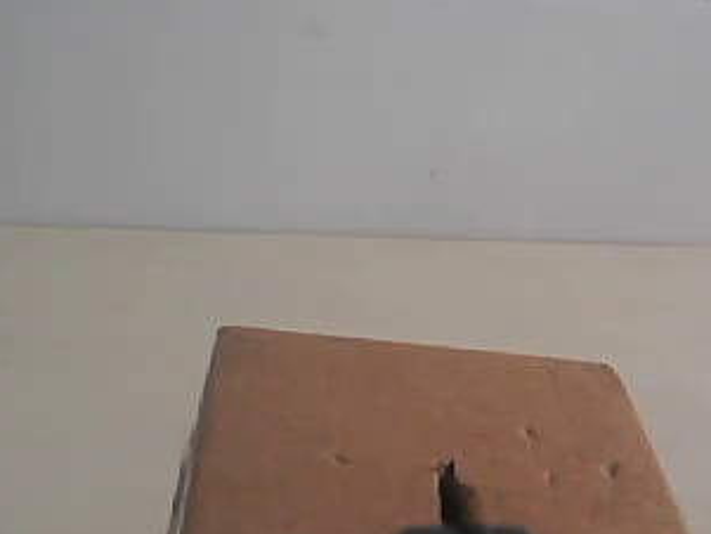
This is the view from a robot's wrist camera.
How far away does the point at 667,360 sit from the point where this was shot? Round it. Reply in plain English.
The camera depth at the point at 667,360 is 62cm.
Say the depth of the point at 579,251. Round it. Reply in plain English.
In camera coordinates, the point at 579,251 has a depth of 74cm.
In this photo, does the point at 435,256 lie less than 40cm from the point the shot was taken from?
No.
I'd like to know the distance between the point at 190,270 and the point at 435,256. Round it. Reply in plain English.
The point at 190,270 and the point at 435,256 are 15cm apart.
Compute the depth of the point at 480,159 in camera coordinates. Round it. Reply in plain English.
Looking through the camera, the point at 480,159 is about 71cm away.
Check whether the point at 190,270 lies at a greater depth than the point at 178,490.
Yes.
